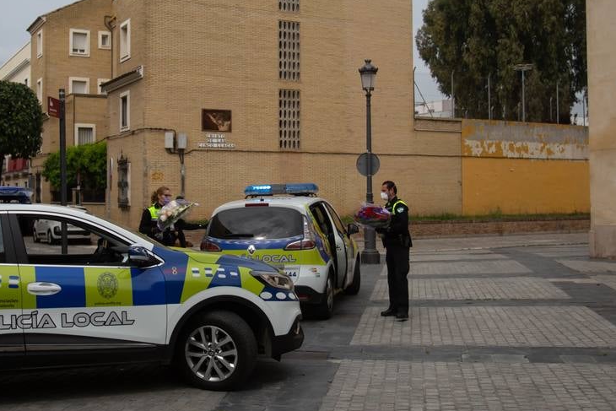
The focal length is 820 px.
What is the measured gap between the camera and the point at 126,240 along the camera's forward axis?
711 cm

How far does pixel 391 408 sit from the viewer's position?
6651 mm

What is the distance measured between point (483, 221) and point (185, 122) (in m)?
12.1

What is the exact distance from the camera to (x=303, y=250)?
34.8ft

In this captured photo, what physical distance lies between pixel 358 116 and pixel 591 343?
75.8 feet

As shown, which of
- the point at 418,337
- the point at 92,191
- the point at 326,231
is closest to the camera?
the point at 418,337

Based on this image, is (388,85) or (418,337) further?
(388,85)

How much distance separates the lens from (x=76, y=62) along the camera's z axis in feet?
174

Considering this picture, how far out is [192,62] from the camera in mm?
28844

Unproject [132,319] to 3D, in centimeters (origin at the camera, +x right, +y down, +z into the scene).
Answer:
(-148, 96, 690)

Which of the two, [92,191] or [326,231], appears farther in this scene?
[92,191]

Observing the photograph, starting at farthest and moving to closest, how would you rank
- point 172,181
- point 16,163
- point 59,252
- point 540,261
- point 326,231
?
point 16,163 → point 172,181 → point 540,261 → point 326,231 → point 59,252

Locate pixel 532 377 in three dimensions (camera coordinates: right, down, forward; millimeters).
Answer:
(2046, 1570, 7755)

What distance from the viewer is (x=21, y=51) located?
213 ft

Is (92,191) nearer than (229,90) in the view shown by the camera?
No

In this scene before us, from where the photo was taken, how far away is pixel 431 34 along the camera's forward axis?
4709 cm

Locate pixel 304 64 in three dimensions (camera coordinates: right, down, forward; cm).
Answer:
(-16, -533, 3101)

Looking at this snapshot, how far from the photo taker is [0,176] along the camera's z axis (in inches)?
1686

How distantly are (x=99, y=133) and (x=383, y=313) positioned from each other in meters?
38.6

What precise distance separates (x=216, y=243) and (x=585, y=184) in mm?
30321

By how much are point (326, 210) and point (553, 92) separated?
122 feet

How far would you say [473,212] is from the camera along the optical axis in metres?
34.8

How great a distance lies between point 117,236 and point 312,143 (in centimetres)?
2413
